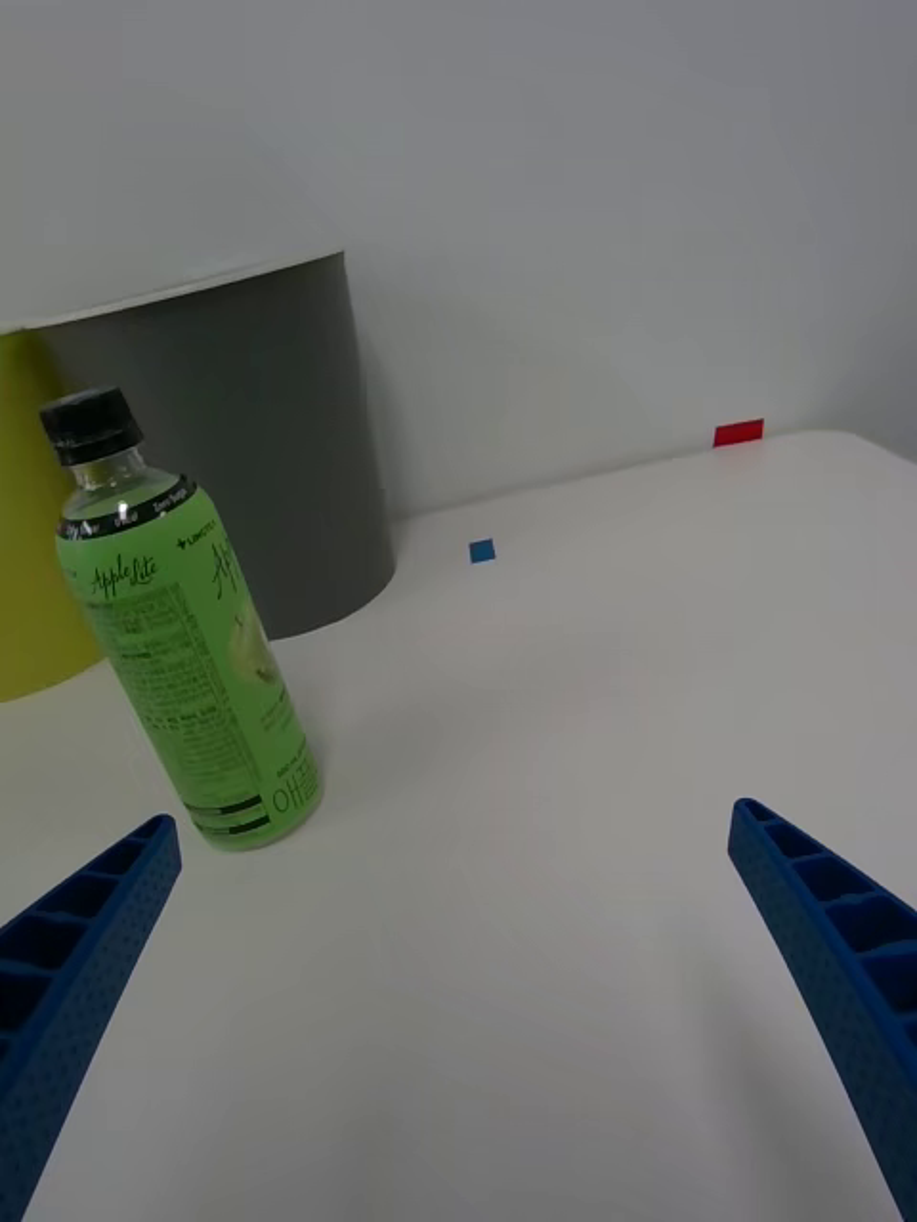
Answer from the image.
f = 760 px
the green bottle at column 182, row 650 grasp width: 6 centimetres
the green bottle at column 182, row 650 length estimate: 21 centimetres
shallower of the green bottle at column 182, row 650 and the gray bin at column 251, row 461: the green bottle
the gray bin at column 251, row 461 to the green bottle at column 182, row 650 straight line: 19 centimetres
